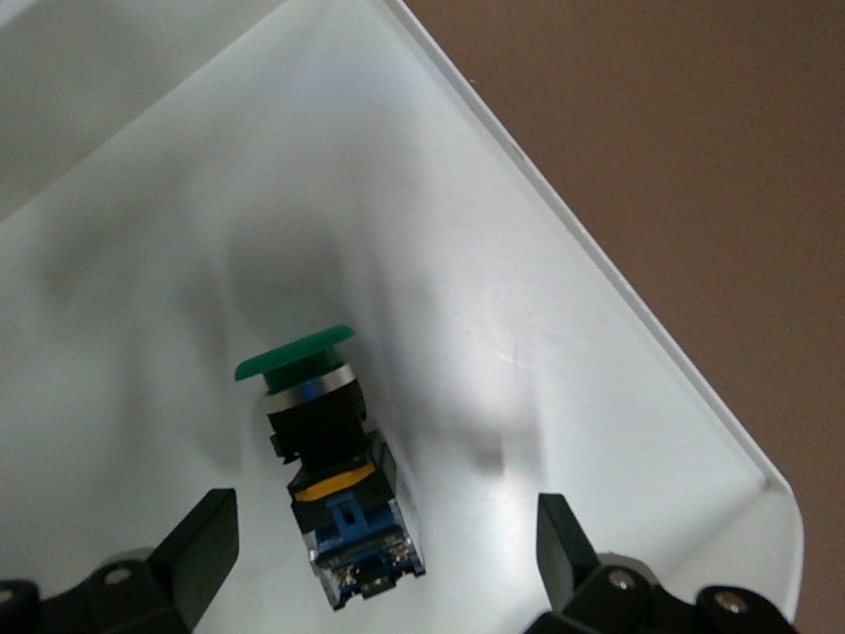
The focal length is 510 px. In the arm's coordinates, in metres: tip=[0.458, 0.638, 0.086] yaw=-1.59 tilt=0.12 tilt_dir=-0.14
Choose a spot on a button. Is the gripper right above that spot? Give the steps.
Button: at (322, 448)
Spot straight below the gripper: (392, 505)
Error right in the picture ≈ -0.019 m
Error up in the picture ≈ 0.022 m
Picture right, in the arm's axes = (cos(yaw), sin(yaw)) = (cos(-1.59), sin(-1.59)) = (-0.019, -1.000)
Picture up, in the arm's axes = (-sin(yaw), cos(yaw)) = (1.000, -0.019)
Move = error right × picture right + error up × picture up = -0.019 × (-0.019, -1.000) + 0.022 × (1.000, -0.019) = (0.022, 0.019) m
Target = tip + move = (0.458, 0.638) + (0.022, 0.019) = (0.480, 0.657) m
Distance to move = √(0.022² + 0.019²) = 0.029 m
Lined up (within 0.02 m)? 0.029 ≥ 0.02, so no
